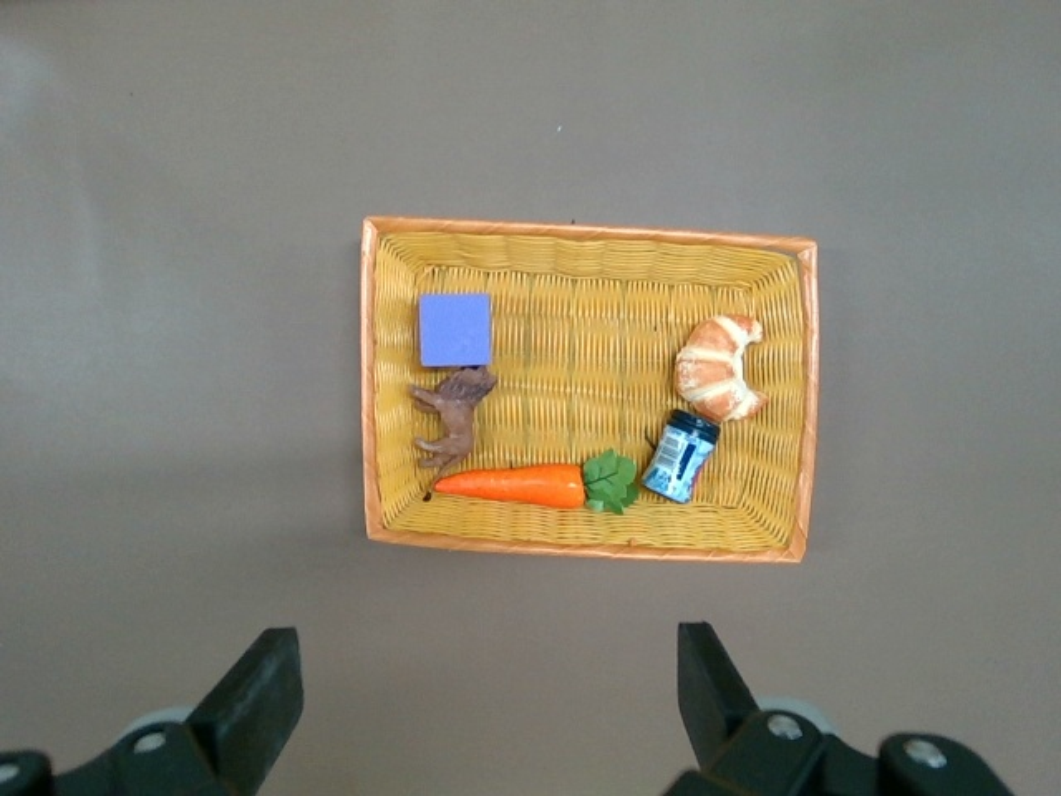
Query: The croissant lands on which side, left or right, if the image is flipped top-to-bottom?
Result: Right.
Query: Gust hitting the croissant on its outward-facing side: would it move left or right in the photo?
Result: Left.
